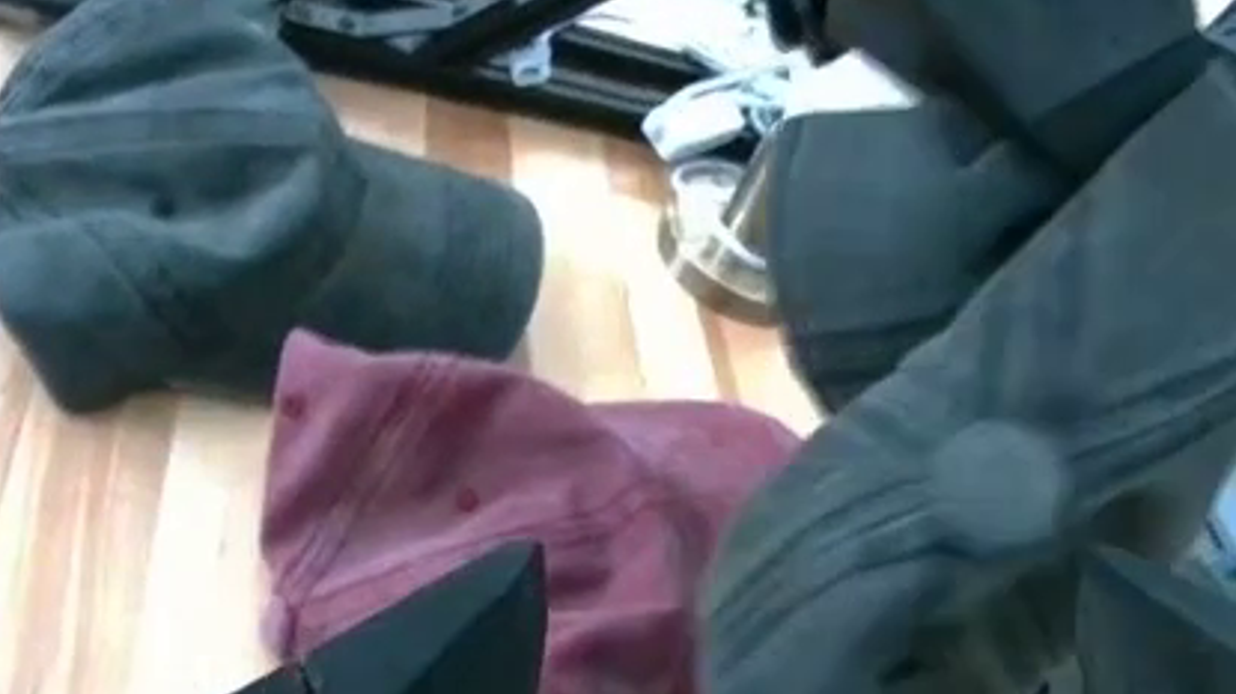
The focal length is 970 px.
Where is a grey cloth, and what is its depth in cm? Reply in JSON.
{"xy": [1046, 439], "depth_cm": 12.6}
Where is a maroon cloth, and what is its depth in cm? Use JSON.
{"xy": [442, 460], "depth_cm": 32.4}
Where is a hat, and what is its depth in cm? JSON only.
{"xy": [198, 224], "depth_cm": 34.6}
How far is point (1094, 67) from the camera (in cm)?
14.6
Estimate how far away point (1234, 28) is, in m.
0.58
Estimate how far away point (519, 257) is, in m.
0.41
